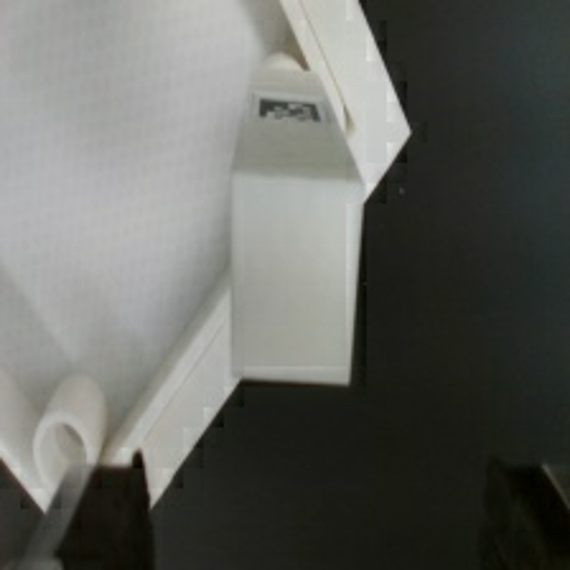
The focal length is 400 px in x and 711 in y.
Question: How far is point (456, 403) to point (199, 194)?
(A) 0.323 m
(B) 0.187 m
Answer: (B)

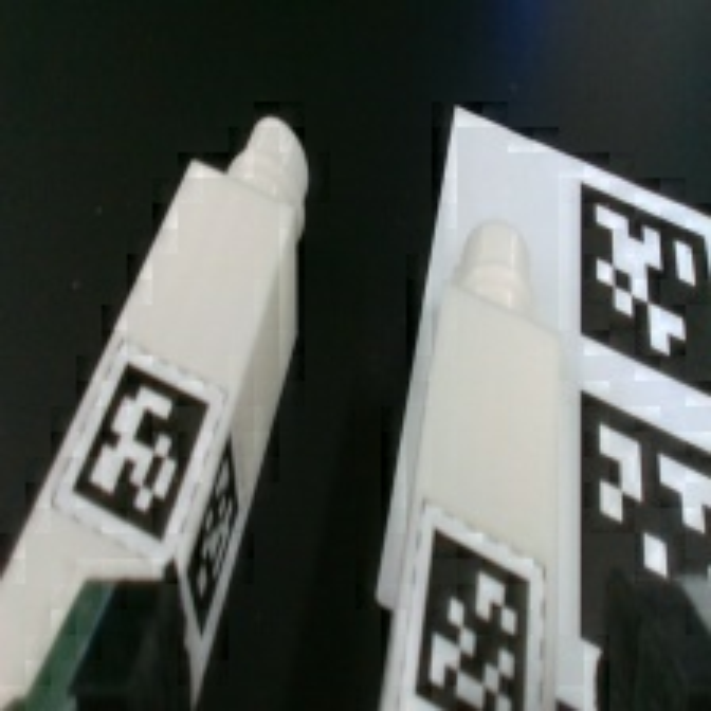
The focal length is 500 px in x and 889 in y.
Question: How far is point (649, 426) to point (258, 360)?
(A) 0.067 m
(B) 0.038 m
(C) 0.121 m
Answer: (C)

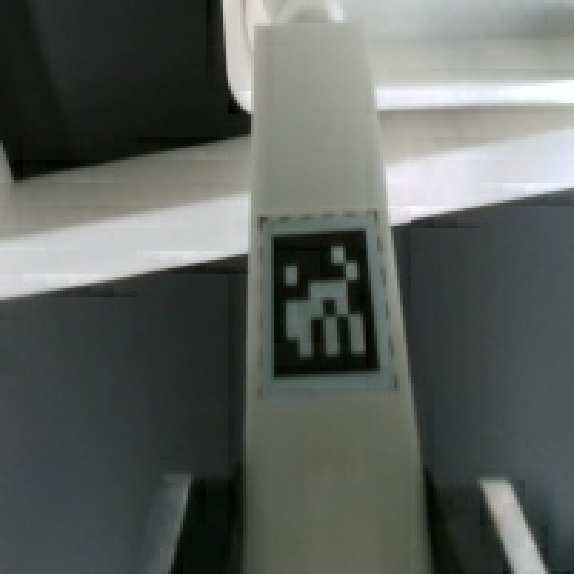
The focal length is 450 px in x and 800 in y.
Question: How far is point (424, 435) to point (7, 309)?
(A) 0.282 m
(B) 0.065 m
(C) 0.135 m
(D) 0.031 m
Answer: (A)

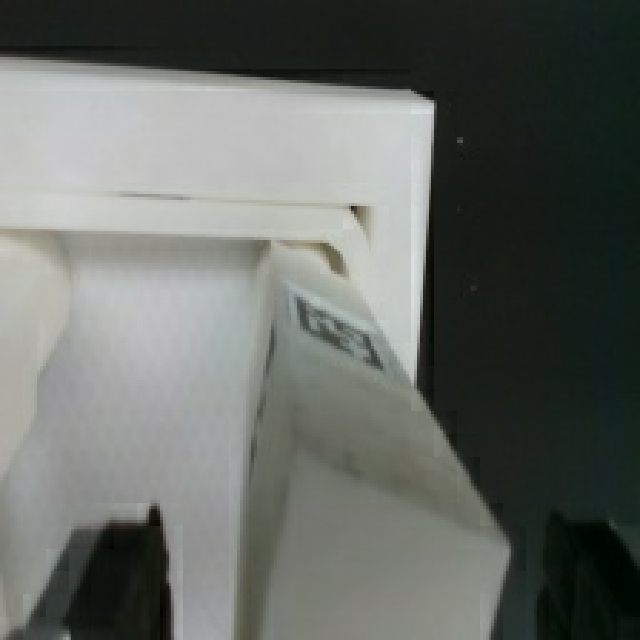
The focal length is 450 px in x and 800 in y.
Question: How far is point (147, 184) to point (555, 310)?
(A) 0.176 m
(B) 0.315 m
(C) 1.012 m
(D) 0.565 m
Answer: (A)

